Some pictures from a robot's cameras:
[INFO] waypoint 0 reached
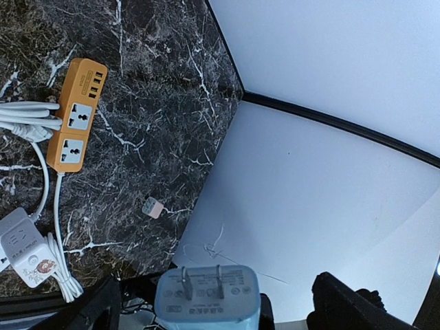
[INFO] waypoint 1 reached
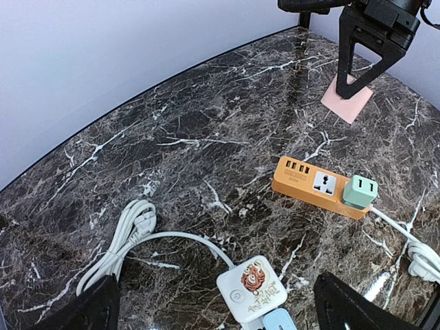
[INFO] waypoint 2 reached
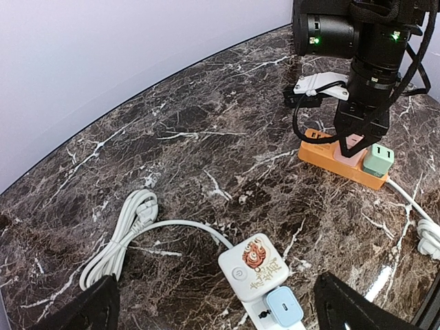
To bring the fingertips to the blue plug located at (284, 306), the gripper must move 66 millimetres right, 121 millimetres down and 63 millimetres forward.
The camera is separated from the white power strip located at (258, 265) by 211 millimetres.
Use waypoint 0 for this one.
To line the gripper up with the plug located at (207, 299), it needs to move 5 millimetres left.
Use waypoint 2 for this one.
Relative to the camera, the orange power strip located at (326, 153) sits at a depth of 347 millimetres.
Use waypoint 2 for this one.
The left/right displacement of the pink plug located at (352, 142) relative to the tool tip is 196 millimetres right.
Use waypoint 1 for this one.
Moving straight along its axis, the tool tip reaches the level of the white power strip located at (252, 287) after 78 millimetres.
